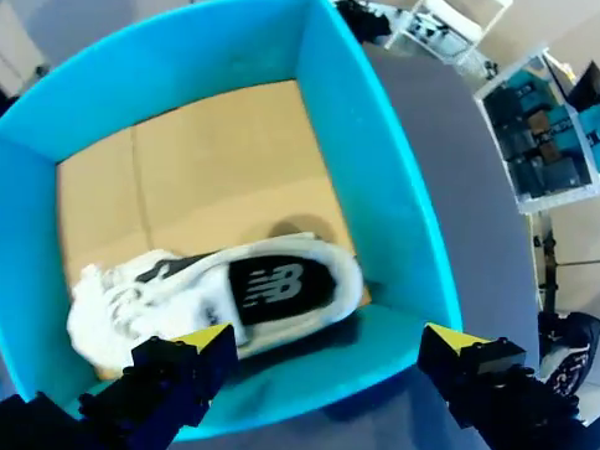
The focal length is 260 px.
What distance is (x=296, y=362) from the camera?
0.572 ft

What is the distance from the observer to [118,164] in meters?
0.249

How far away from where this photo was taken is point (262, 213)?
0.267 meters

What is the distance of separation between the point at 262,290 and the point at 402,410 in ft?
0.812

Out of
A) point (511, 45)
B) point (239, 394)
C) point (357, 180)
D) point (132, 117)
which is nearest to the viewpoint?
point (239, 394)

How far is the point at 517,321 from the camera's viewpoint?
298 mm

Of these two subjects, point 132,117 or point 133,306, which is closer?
point 133,306

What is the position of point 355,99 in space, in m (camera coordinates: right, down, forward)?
(0.039, -0.095, 0.177)

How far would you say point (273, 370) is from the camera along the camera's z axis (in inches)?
6.76

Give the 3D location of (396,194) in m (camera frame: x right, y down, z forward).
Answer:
(0.064, -0.021, 0.167)

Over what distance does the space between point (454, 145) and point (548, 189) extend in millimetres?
1150

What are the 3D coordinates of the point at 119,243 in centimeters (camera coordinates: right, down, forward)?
(-20.2, 1.9, 24.0)

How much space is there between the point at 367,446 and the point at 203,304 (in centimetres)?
29.2

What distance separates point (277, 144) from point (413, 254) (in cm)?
18.7

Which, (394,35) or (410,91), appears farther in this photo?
(394,35)

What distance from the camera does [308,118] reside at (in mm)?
288

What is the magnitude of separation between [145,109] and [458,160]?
0.417 metres

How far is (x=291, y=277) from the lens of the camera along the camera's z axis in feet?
0.702

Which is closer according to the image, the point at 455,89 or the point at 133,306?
the point at 133,306

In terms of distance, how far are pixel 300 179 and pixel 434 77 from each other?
301mm

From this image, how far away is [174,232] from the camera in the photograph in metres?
0.252

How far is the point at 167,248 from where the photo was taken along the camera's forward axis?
249 mm

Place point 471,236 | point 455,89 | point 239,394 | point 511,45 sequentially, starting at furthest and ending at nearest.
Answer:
point 511,45 → point 455,89 → point 471,236 → point 239,394
